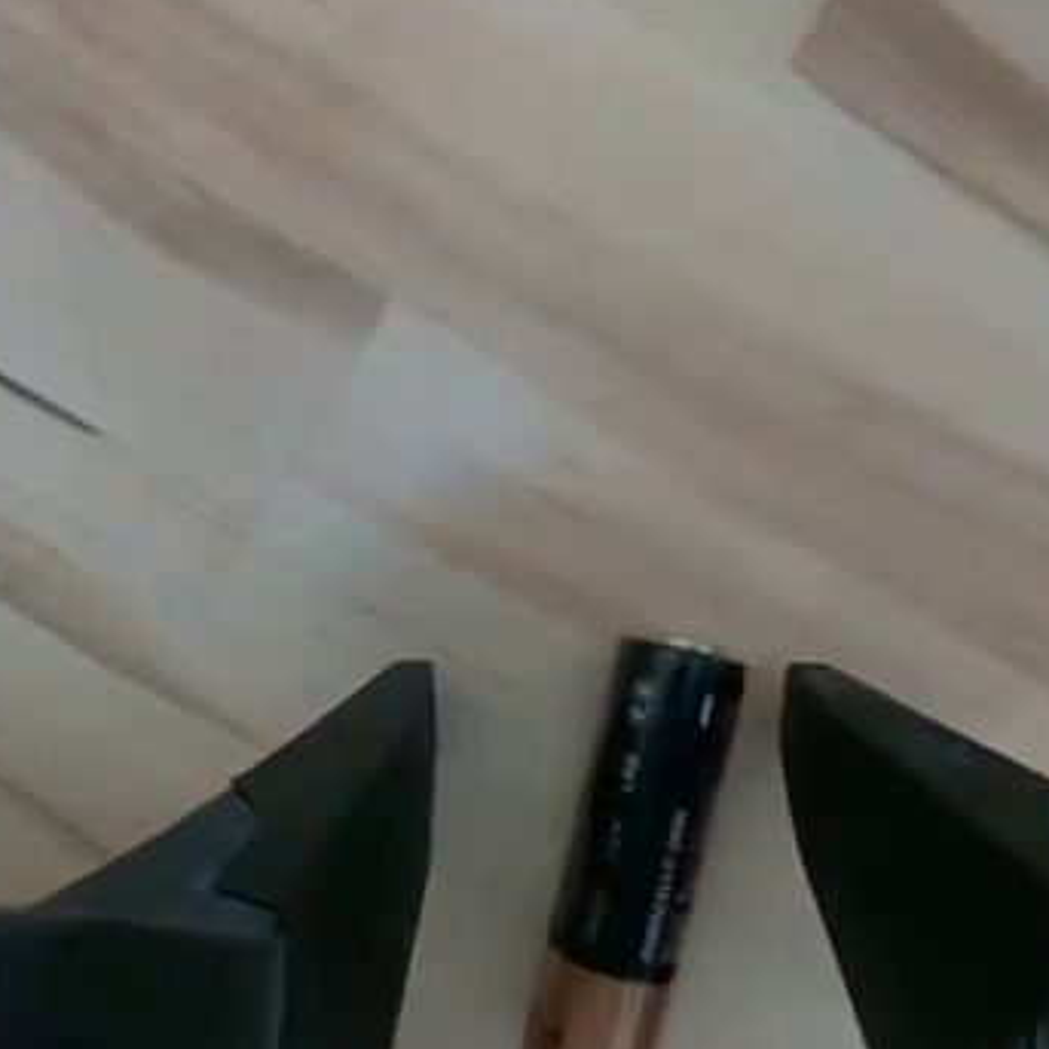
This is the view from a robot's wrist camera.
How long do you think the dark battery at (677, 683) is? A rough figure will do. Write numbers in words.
Thirty-five millimetres
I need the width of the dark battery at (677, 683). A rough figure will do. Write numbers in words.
Thirteen millimetres
